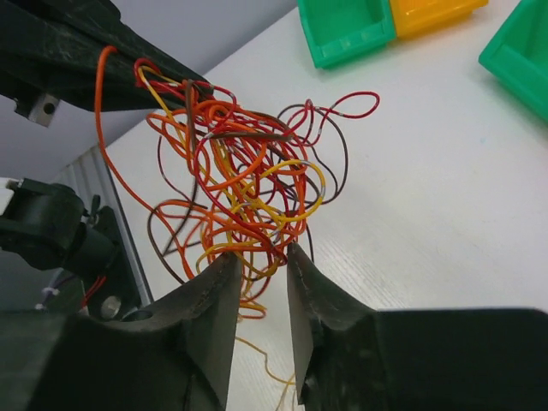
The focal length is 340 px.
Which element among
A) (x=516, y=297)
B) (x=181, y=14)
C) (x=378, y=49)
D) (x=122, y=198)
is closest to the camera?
(x=516, y=297)

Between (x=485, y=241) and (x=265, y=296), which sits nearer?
(x=485, y=241)

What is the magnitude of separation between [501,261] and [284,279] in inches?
8.16

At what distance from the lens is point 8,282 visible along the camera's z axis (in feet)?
1.669

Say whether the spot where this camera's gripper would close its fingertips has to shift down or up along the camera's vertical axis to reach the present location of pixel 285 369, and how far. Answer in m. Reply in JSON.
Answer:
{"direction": "down", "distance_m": 0.135}

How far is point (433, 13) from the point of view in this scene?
17.90 inches

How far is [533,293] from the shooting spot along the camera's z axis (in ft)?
0.919

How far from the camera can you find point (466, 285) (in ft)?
0.989

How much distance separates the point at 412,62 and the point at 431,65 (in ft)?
0.087

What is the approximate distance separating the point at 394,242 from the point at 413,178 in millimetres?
82

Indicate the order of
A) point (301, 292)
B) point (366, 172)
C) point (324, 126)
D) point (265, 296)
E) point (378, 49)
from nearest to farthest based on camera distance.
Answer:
1. point (301, 292)
2. point (265, 296)
3. point (366, 172)
4. point (324, 126)
5. point (378, 49)

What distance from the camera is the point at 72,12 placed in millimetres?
135

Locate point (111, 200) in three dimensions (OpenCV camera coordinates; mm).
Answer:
(-269, -12, 553)

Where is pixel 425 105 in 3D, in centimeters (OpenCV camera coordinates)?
(19.0, -12.9, 42.4)

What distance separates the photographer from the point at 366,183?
397 mm

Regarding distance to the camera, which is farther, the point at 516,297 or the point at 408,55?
the point at 408,55

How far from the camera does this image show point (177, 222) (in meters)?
0.478

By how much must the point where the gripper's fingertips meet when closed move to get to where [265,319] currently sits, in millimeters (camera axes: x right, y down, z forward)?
(-5, 98, 205)

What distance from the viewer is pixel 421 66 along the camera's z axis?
46.2cm

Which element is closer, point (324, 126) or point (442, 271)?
point (442, 271)

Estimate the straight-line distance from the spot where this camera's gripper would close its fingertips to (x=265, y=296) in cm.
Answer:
23.1

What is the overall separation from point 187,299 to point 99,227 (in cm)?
48.9

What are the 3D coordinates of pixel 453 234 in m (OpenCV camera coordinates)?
(0.174, 0.026, 0.330)

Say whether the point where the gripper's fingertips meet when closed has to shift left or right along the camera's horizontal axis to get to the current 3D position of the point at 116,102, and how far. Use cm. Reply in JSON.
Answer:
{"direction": "left", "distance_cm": 7.8}

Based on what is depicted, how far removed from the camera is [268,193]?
430mm

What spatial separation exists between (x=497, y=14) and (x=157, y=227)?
0.561 metres

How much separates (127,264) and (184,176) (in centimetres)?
15.3
